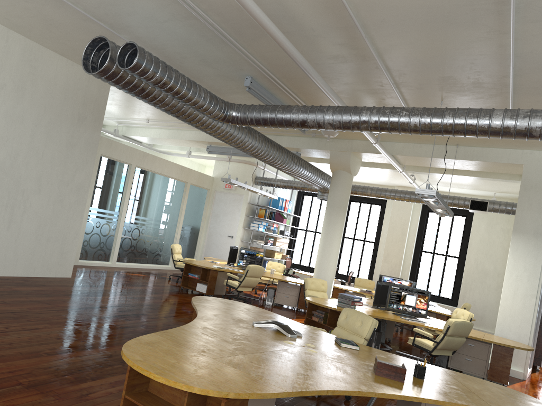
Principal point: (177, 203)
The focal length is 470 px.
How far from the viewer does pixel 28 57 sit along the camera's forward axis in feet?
28.6

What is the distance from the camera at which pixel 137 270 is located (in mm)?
13776

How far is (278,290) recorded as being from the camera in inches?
482

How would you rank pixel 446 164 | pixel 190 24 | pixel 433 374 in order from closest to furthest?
1. pixel 433 374
2. pixel 190 24
3. pixel 446 164

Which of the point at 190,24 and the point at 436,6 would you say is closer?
the point at 436,6

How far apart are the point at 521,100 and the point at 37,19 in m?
7.53

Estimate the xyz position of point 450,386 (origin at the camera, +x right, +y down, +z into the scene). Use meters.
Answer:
(2.37, 1.60, 4.07)

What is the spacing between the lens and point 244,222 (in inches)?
648

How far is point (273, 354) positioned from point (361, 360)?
1.04 m

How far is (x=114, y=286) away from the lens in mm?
10287

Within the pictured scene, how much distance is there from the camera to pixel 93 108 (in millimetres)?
10157

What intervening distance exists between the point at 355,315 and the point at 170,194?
33.0 feet

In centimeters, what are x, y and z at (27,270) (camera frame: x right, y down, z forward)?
(-298, 134, 935)

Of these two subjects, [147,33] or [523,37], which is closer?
[523,37]

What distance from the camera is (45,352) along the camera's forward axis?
512 centimetres

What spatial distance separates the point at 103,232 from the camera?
13.2m

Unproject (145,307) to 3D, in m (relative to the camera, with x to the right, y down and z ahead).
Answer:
(-0.58, 1.93, 8.61)

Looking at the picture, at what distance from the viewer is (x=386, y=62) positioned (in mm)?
6592

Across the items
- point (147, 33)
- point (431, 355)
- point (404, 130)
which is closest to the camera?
point (404, 130)

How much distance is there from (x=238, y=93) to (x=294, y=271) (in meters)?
9.62

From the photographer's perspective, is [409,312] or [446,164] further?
[446,164]

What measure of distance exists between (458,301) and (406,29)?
13.1 metres

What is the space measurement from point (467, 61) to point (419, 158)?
4953 millimetres
